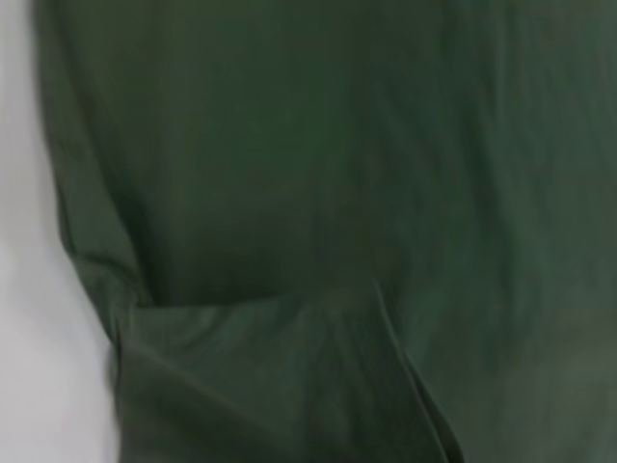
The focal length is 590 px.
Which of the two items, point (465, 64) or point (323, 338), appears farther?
point (465, 64)

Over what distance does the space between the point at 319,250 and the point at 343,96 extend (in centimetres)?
7.9

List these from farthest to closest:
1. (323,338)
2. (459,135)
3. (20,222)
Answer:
(459,135)
(323,338)
(20,222)

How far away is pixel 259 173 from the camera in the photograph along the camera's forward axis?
0.266 m

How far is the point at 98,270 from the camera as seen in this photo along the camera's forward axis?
8.87 inches

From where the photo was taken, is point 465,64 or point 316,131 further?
point 465,64

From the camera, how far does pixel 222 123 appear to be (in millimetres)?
259

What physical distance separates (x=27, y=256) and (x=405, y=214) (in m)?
0.180

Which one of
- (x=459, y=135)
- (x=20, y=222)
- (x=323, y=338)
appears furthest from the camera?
(x=459, y=135)

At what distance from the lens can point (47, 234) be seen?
21.9 centimetres

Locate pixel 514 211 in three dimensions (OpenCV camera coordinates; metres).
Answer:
(0.125, -0.014, 0.347)

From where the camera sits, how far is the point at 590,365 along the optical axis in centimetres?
36.8

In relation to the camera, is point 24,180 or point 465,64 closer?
point 24,180

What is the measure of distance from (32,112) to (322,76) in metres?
0.134

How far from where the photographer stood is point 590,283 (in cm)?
37.6

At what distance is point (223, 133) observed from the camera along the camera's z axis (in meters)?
0.259

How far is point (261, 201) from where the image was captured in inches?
10.42

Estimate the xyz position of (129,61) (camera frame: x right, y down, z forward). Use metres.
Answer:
(-0.070, -0.071, 0.240)

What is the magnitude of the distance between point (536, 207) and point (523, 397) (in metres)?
0.112

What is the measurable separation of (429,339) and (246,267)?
0.361 ft

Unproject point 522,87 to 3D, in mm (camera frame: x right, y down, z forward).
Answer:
(135, -91, 363)

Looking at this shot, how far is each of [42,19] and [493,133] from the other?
24.3 centimetres

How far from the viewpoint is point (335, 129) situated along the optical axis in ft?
0.951
